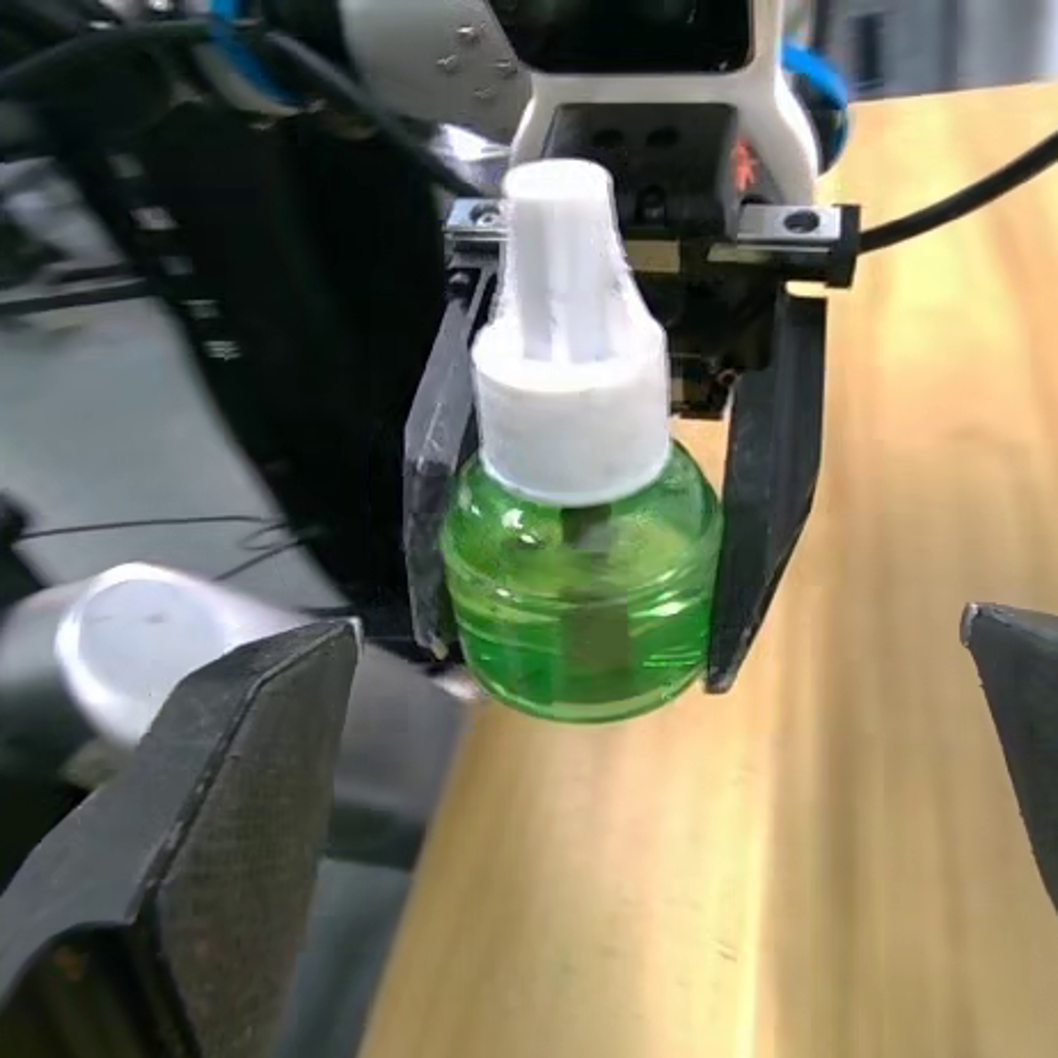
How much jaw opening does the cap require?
2.3 cm
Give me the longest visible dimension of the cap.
4.1 cm
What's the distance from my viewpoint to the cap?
10.4 cm
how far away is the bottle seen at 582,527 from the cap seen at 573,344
2.5 cm
